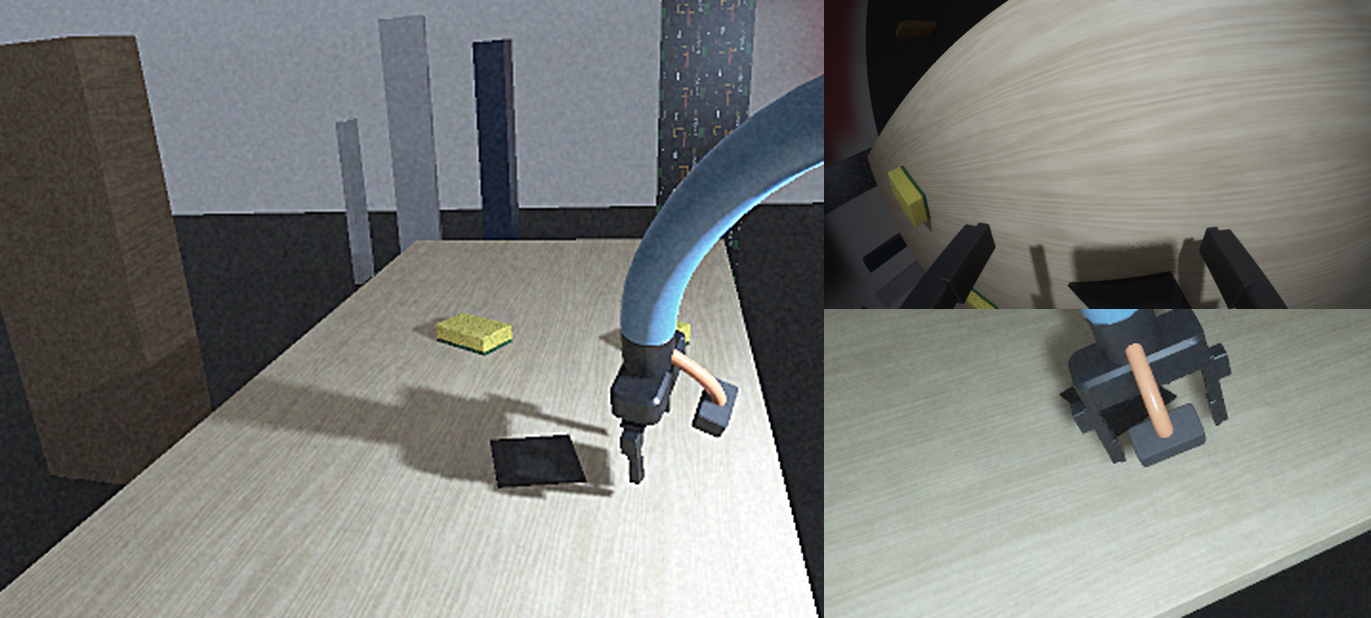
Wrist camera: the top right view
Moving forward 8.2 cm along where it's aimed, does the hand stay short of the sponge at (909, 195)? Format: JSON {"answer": true}
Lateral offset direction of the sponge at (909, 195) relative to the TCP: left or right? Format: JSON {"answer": "left"}
